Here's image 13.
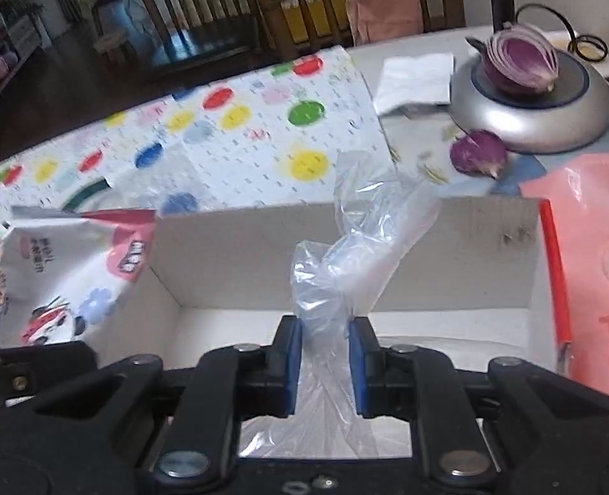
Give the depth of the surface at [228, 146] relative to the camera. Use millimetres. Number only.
511
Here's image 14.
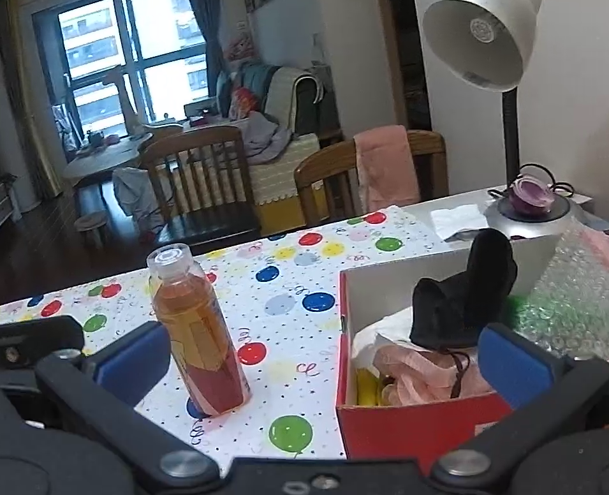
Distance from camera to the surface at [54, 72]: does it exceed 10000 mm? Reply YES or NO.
NO.
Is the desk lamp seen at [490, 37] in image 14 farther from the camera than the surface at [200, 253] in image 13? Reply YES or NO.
YES.
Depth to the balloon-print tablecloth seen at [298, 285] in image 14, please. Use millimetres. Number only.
690
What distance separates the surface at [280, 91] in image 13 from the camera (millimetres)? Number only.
556
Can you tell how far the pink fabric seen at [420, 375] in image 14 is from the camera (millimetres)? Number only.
348
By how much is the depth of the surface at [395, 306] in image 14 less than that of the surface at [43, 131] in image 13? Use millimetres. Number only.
2023
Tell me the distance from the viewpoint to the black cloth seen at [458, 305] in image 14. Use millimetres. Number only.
393
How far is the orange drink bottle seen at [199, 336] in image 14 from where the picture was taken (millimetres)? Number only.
437
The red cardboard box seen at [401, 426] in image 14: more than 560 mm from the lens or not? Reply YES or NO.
NO.
